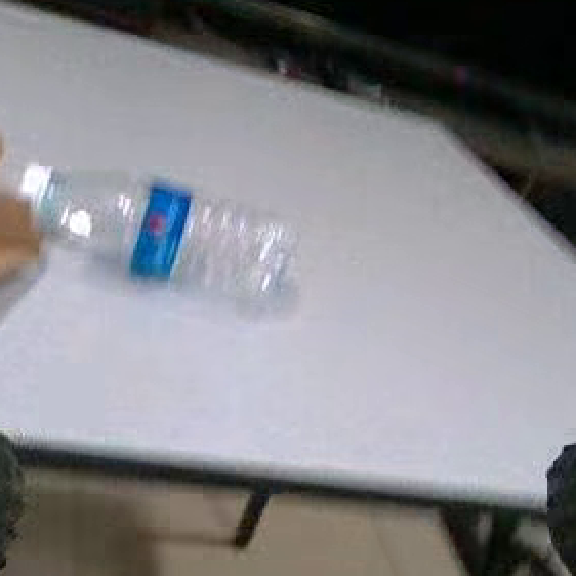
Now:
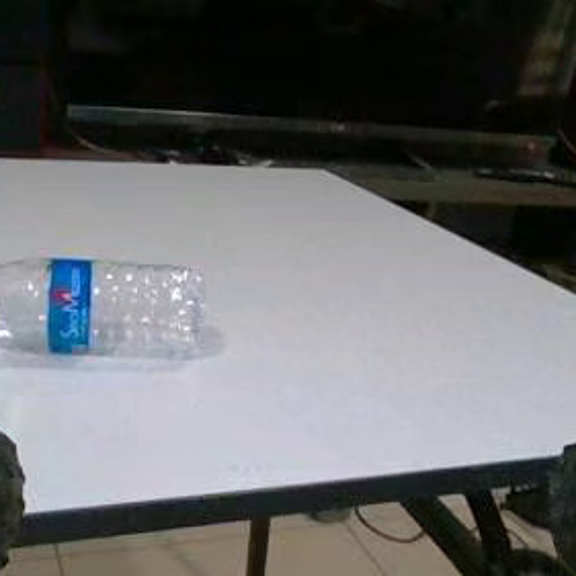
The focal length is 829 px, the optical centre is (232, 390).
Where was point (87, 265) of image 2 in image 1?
[187, 199]
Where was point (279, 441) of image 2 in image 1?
[331, 429]
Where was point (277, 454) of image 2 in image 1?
[326, 442]
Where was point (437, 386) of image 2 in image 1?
[495, 404]
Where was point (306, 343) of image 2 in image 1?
[378, 324]
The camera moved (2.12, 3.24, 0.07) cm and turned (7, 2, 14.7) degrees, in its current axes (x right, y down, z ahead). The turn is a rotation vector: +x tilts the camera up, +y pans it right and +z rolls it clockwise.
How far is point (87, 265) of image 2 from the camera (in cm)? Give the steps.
In image 1: (187, 199)
Lens distortion: small
Corrected for the turn = (187, 199) rotated by (-7, -2, -14.7) degrees = (126, 323)
Shift in y = 323 - 265 = 58 px
Pixels from centre = 323 - 390 = -67 px
Depth = (focal length · move down - pixels from centre · move ahead) / shift = (829 · 3.24 - (-67) · 0.07) / 58 = (2685.96 - (-4.69)) / 58 = 2690.65 / 58 = 46.4 cm
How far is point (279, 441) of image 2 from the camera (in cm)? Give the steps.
In image 1: (331, 429)
Lens distortion: small
Corrected for the turn = (331, 429) rotated by (-7, -2, -14.7) degrees = (323, 507)
Shift in y = 507 - 441 = 66 px
Pixels from centre = 507 - 390 = 117 px
Depth = (focal length · move down - pixels from centre · move ahead) / shift = (829 · 3.24 - 117 · 0.07) / 66 = (2685.96 - 8.19) / 66 = 2677.77 / 66 = 40.6 cm
